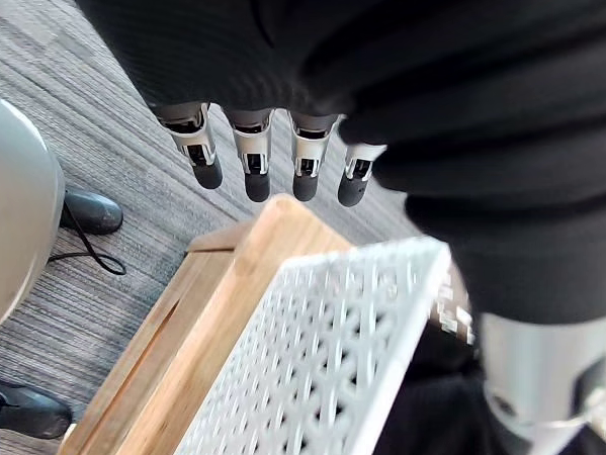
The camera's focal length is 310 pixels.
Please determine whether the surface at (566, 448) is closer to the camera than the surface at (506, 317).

Nope.

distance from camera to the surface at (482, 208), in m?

0.068

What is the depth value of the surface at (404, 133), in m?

0.063

